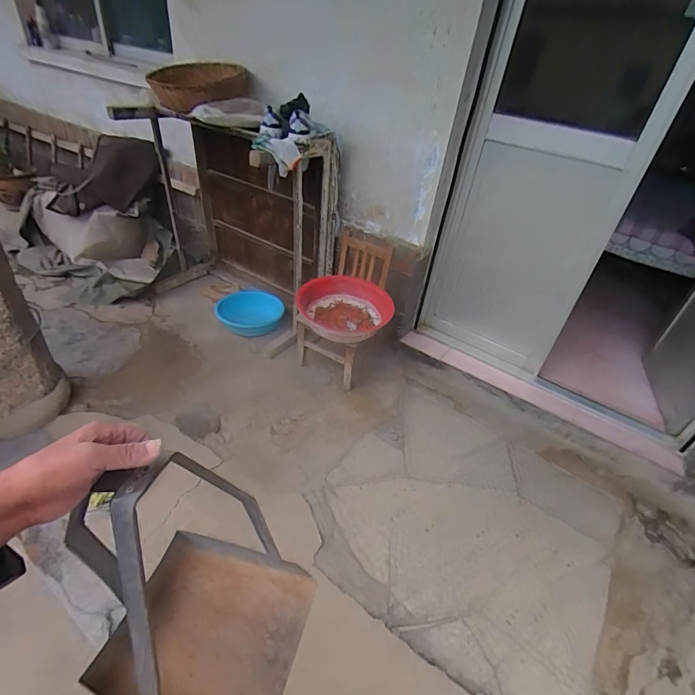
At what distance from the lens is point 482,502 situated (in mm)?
1359

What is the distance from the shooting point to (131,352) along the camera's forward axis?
1726 millimetres

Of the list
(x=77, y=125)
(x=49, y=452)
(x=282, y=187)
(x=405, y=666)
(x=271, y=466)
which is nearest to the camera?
(x=49, y=452)

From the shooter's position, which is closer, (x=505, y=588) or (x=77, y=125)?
(x=505, y=588)

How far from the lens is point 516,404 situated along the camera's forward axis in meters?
1.671

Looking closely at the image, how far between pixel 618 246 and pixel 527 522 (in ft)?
5.976

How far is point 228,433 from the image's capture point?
145.1cm

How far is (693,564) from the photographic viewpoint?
4.079ft

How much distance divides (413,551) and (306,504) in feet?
1.178

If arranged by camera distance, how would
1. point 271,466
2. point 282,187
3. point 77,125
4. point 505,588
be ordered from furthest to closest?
point 77,125
point 282,187
point 271,466
point 505,588

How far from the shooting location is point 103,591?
1027mm

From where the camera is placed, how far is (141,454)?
360 millimetres

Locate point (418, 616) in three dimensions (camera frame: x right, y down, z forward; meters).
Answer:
(0.192, 0.731, 1.070)

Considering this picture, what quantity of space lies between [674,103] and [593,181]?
29.1cm

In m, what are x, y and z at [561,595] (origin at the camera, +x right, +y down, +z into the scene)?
(0.623, 0.724, 1.147)

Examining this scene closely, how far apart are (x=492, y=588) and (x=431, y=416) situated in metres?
0.658

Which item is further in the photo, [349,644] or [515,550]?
[515,550]

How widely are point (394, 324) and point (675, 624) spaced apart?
1362 mm

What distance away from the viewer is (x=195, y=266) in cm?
218.0

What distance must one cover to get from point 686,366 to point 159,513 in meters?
2.046

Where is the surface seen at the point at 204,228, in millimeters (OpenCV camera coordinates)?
(-791, -653, 2171)

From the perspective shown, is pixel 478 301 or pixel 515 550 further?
pixel 478 301

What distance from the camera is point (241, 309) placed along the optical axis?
184.0 centimetres
